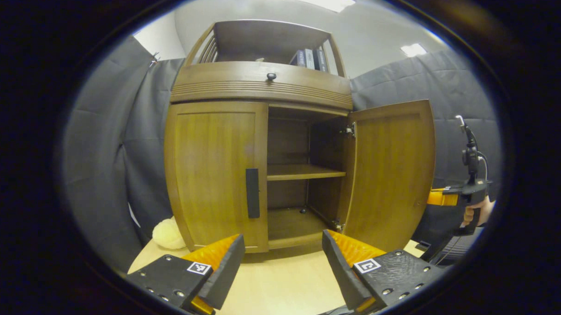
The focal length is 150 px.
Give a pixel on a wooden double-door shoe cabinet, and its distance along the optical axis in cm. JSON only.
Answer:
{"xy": [263, 88], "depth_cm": 36.1}

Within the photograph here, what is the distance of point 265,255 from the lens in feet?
1.577

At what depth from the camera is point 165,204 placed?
0.705 metres

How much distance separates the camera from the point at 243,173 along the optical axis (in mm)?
358

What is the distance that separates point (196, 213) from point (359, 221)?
1.624 feet

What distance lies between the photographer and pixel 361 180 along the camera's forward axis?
0.407m

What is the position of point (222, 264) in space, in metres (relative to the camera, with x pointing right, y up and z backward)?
(-0.044, -0.091, -0.077)

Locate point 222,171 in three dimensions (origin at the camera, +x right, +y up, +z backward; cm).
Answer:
(-14.3, -3.9, -34.2)

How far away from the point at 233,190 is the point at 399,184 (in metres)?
0.419

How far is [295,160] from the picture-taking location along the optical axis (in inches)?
32.50

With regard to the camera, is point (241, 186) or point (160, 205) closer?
point (241, 186)

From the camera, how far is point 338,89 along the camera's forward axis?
16.94 inches

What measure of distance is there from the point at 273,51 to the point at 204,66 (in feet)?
1.907

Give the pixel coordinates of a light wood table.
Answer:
(281, 288)

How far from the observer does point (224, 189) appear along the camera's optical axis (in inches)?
13.66

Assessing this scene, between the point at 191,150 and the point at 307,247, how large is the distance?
62.2cm

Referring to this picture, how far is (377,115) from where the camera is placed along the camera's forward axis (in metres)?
0.329

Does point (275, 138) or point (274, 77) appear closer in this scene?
point (274, 77)
